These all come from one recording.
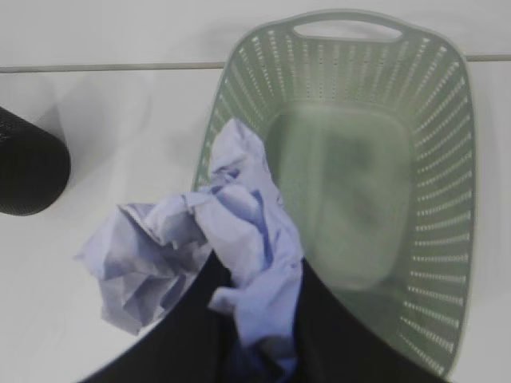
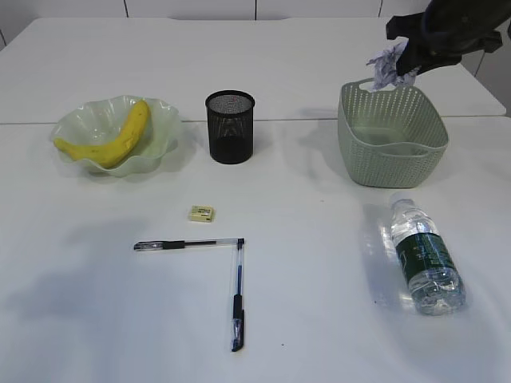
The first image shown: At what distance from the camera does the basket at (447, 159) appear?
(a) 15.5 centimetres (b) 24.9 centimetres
b
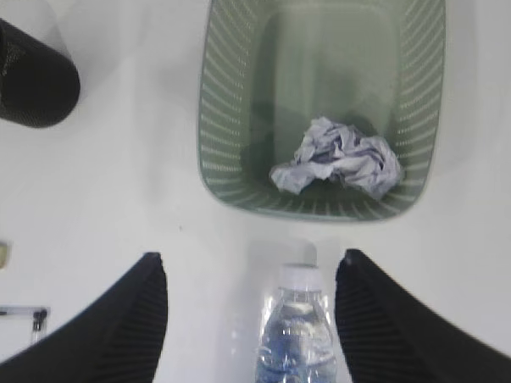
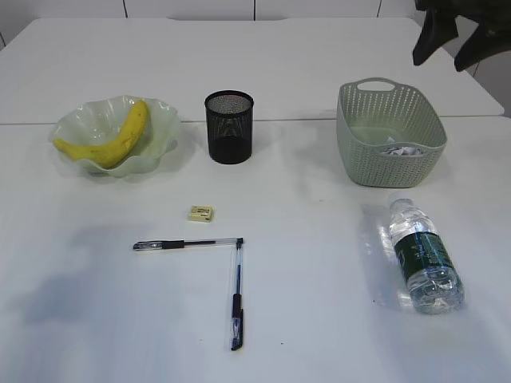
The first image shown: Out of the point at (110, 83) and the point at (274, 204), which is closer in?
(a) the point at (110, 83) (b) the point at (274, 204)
b
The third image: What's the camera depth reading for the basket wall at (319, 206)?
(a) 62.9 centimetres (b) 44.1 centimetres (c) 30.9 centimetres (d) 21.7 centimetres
c
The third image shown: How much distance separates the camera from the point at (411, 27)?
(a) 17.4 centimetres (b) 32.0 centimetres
b
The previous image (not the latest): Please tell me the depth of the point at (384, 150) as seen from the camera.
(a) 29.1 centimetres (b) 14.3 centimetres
a
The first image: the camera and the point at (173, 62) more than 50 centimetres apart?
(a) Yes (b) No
b
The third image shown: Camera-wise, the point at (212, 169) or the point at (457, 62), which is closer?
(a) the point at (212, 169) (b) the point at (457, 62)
a
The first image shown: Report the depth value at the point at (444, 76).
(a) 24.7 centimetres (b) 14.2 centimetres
a
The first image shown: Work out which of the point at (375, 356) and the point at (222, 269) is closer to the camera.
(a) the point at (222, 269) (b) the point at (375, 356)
b
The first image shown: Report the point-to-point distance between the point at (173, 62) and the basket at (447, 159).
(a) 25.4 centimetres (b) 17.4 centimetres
a
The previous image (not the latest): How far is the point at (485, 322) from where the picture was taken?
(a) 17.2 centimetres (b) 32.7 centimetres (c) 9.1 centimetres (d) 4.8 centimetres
b
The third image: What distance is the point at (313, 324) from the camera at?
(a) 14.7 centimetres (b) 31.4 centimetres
b
